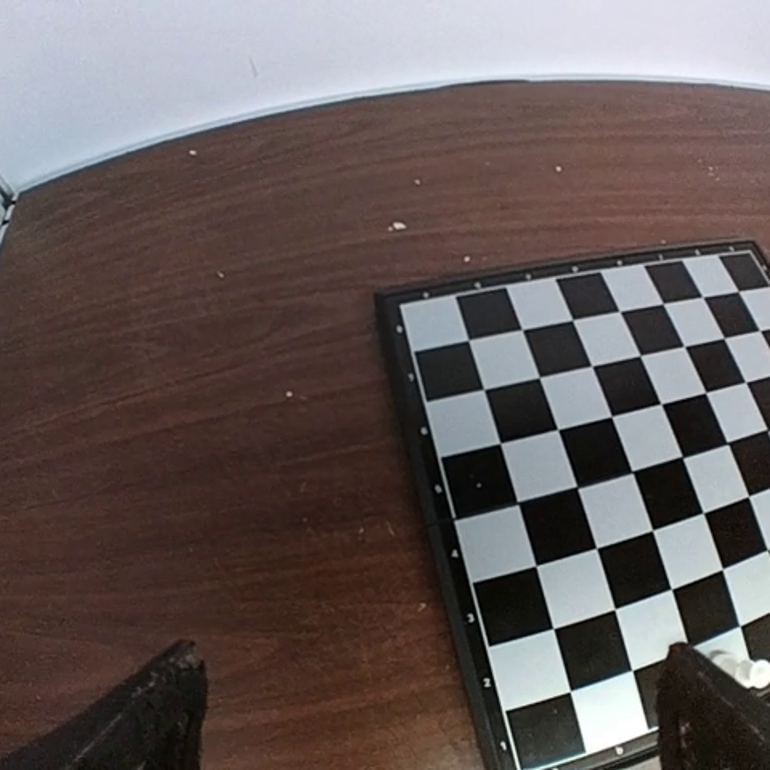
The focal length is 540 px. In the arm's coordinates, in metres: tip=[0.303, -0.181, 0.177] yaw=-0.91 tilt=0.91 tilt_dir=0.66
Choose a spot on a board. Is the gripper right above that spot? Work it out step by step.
Board: at (629, 433)
Going straight down, the gripper lands at: (433, 671)
Gap right in the picture ≈ 0.104 m
Gap up in the picture ≈ 0.117 m
Picture right, in the arm's axes = (cos(yaw), sin(yaw)) = (cos(-0.91), sin(-0.91)) = (0.614, -0.790)
Picture up, in the arm's axes = (-sin(yaw), cos(yaw)) = (0.790, 0.614)
Move = gap right · picture right + gap up · picture up = 0.104 · (0.614, -0.790) + 0.117 · (0.790, 0.614) = (0.156, -0.010) m
Target = tip + move = (0.303, -0.181) + (0.156, -0.010) = (0.459, -0.191) m
Distance to move = √(0.156² + (-0.010)²) = 0.156 m
Lined up (within 0.02 m)? 0.156 ≥ 0.02, so no
